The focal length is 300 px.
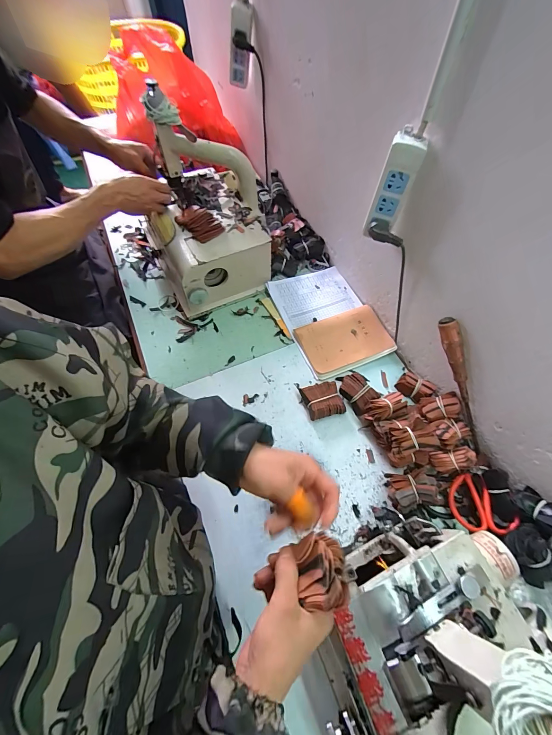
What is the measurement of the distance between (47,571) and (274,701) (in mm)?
209

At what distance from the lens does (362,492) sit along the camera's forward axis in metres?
0.568

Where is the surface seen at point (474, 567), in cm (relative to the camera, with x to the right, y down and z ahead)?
(25.5, 25.5, 38.9)

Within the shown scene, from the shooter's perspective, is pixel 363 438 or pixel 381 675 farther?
pixel 363 438

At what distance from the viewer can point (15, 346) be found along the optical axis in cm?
22.6

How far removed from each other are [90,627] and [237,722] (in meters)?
0.133

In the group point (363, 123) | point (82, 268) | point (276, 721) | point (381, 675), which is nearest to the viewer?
point (276, 721)

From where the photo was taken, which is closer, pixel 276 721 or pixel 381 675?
pixel 276 721

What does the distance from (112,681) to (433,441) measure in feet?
1.642

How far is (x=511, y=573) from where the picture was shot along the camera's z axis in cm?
39.0

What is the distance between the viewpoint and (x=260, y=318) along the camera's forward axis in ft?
2.469

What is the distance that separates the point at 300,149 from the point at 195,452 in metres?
0.844

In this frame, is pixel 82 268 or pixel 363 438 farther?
pixel 82 268

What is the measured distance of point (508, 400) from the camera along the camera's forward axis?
48.3 centimetres

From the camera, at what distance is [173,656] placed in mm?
301

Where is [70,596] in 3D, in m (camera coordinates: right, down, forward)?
(-0.135, 0.150, 0.209)

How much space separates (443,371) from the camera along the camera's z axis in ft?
1.995

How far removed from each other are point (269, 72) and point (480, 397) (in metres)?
0.927

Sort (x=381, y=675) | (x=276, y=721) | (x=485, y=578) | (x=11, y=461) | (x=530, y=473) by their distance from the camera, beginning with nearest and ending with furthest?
(x=11, y=461)
(x=276, y=721)
(x=381, y=675)
(x=485, y=578)
(x=530, y=473)

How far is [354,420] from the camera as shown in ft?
2.079

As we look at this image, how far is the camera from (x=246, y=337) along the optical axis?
726mm

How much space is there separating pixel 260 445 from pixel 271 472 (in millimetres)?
35

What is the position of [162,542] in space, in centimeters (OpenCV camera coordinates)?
(-12.0, 18.6, 33.4)
